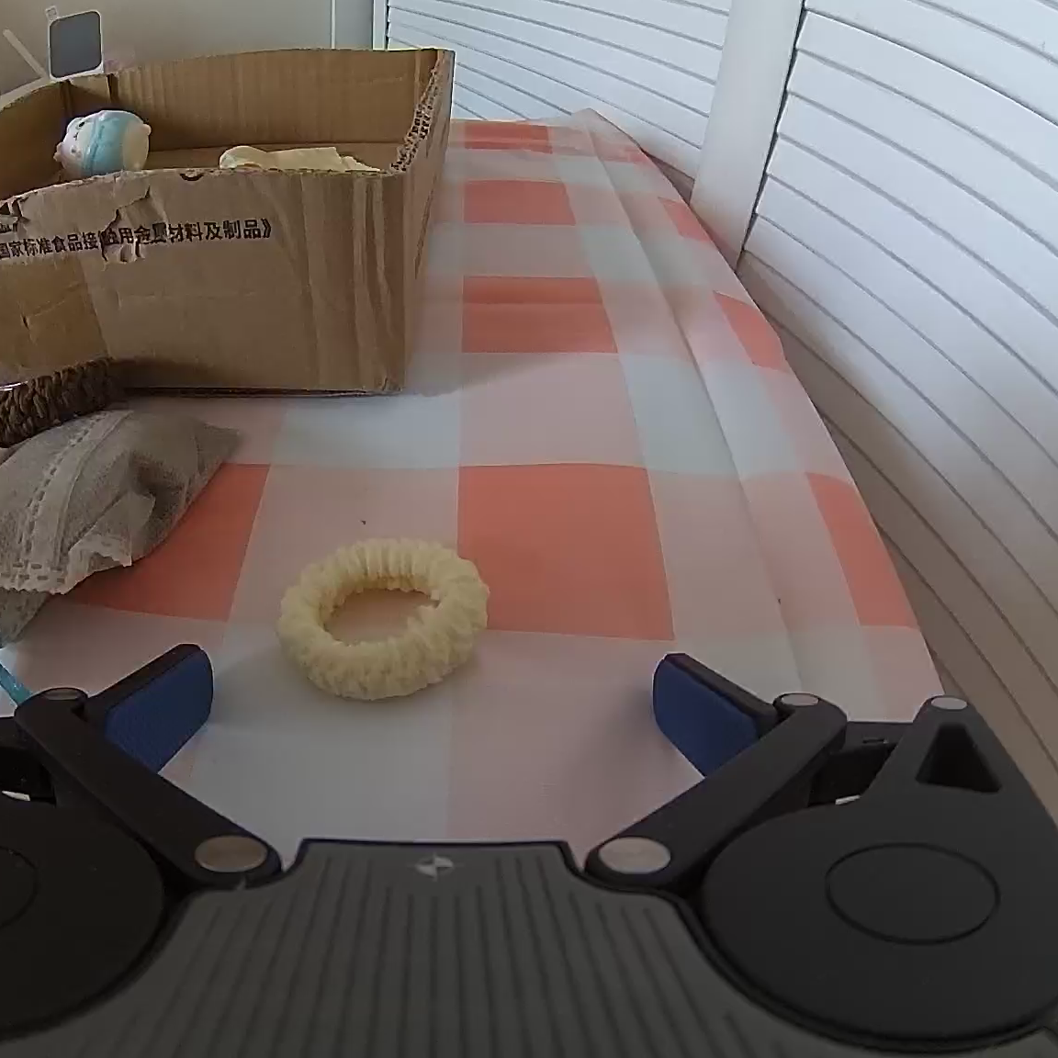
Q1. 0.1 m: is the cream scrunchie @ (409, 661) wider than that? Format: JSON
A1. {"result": false}

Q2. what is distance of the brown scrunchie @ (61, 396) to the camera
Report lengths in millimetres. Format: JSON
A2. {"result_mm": 176}

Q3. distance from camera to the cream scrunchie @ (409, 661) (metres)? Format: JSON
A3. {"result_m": 0.140}

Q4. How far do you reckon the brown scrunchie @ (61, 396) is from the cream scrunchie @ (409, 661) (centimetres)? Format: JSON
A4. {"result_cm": 12.6}

